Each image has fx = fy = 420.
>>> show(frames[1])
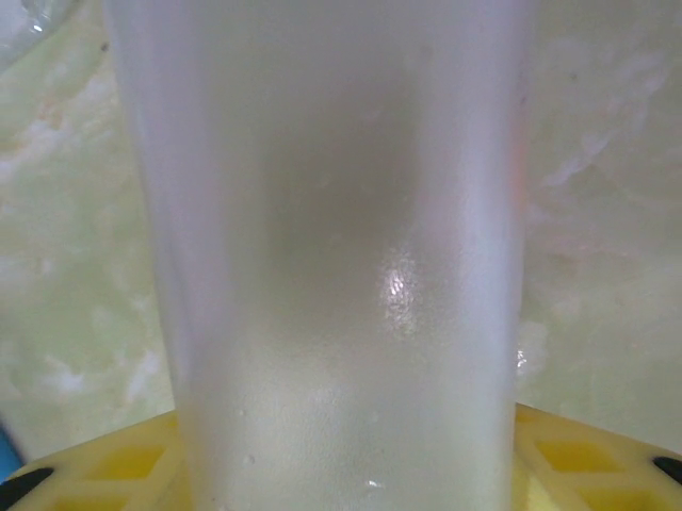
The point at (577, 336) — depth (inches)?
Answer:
5.5 inches
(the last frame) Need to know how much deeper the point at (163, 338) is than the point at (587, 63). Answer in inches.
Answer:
0.8 inches
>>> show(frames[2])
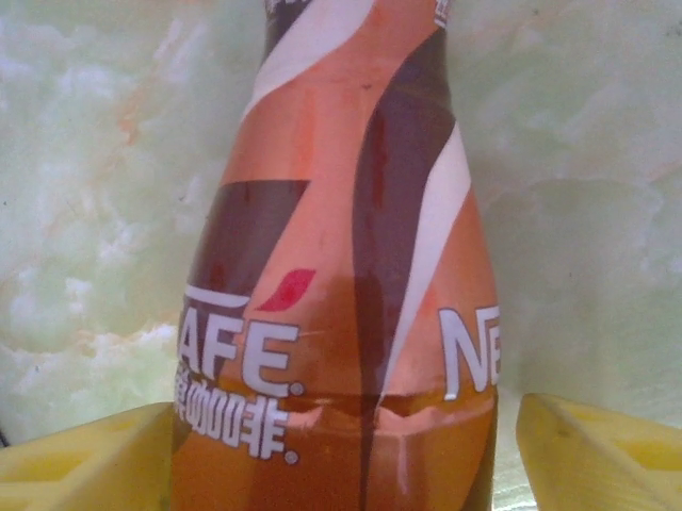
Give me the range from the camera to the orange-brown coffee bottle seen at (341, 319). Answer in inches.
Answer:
2.2 inches
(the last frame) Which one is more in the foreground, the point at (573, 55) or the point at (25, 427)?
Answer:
the point at (573, 55)
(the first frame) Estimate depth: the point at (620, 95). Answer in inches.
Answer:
5.1 inches
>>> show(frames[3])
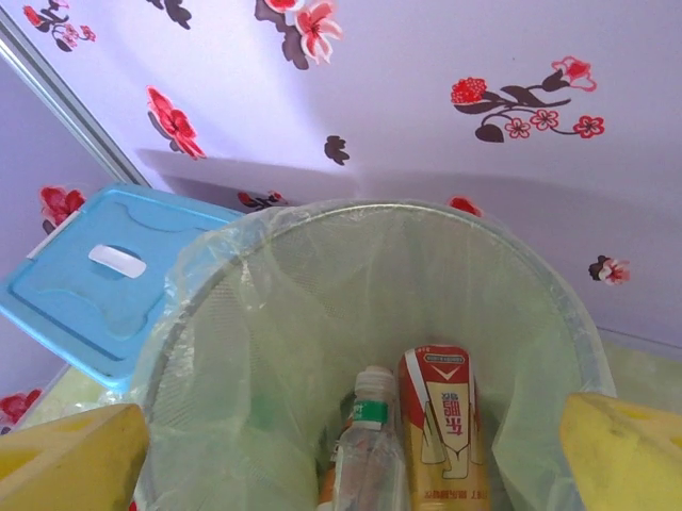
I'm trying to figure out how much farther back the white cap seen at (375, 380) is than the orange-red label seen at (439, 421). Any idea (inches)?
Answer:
2.3 inches
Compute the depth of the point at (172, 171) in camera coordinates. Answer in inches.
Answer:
27.5 inches
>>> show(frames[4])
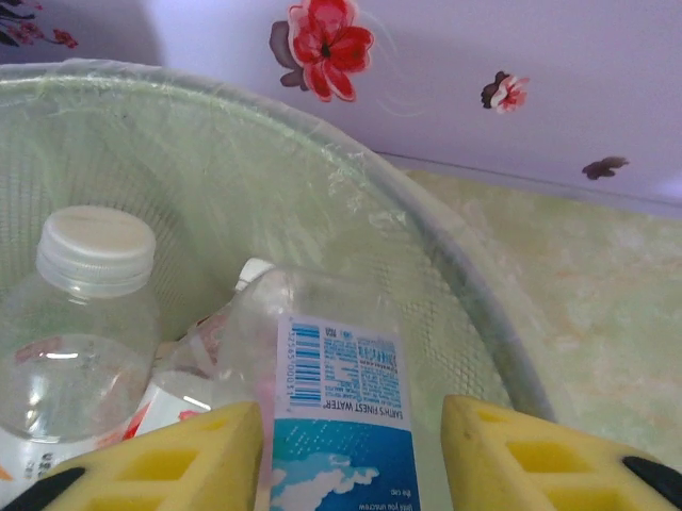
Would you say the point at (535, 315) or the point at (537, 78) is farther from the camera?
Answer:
the point at (535, 315)
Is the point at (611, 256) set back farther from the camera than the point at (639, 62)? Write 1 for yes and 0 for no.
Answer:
1
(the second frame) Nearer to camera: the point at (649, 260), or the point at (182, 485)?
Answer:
the point at (182, 485)
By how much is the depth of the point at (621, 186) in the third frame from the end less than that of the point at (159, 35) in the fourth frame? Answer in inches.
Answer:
10.9 inches
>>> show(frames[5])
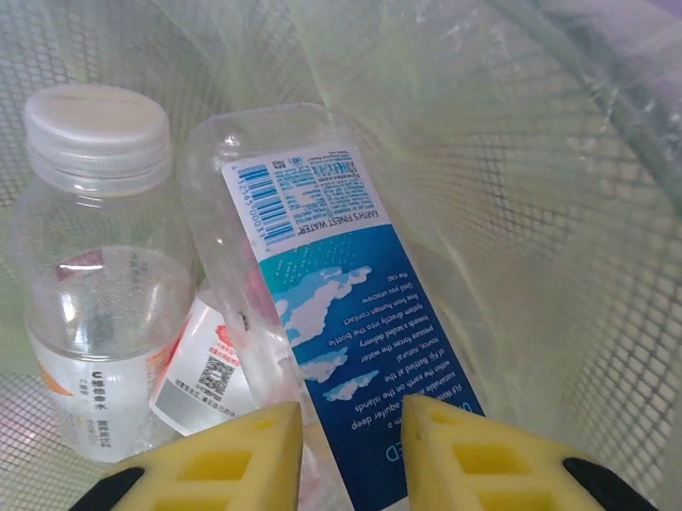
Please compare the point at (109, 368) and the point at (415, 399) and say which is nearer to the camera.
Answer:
the point at (415, 399)
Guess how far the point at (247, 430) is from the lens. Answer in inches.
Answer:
3.0 inches
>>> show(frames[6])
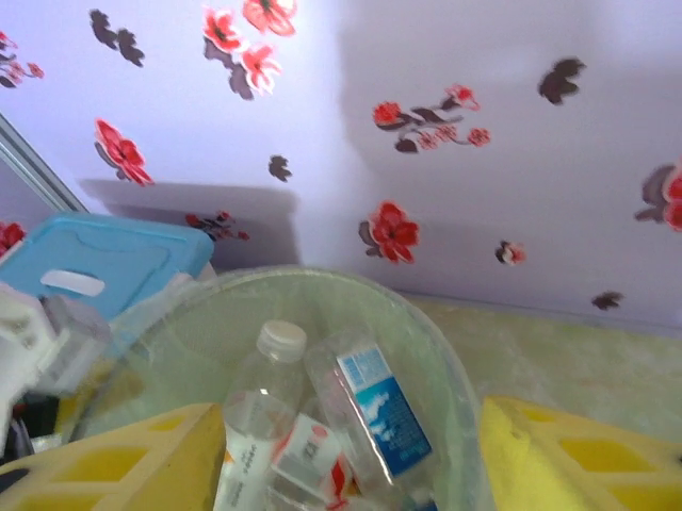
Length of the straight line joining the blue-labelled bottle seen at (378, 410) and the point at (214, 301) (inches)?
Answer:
6.1 inches
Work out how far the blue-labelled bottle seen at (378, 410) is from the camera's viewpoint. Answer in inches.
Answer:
11.7 inches
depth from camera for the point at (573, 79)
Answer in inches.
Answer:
14.0 inches
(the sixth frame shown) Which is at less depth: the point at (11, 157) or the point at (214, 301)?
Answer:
the point at (214, 301)
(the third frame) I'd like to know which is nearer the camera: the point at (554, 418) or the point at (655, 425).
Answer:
the point at (655, 425)
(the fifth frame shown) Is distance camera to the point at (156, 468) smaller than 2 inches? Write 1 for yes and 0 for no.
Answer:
0
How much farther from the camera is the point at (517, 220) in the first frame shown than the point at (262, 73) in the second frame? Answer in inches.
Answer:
2.4 inches
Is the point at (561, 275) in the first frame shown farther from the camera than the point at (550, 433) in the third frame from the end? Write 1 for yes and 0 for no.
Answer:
1
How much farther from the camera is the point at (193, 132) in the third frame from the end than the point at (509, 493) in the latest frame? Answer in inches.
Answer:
2.1 inches
